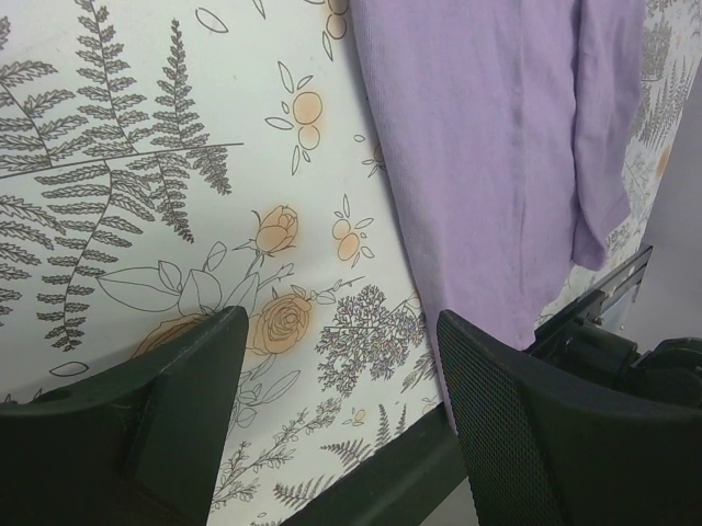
- What's the distance from my viewpoint to point column 557, row 341?
- around 43.2 centimeters
- How big is the depth gap between point column 417, row 81 and point column 203, row 205?
- around 4.5 centimeters
- distance from point column 445, row 401 to point column 203, row 205?
- around 22.9 centimeters
- Answer this for the image: point column 599, row 71 closer to the camera than point column 176, row 34? True or false?
- false
- Please verify whether the lens is less than 20 centimeters from point column 445, row 401. True or false?
- false
- Compute the norm of the vector from point column 176, row 34 to point column 599, row 71.
- around 28.8 centimeters
- Report the depth value at point column 419, row 64.
- around 17.6 centimeters
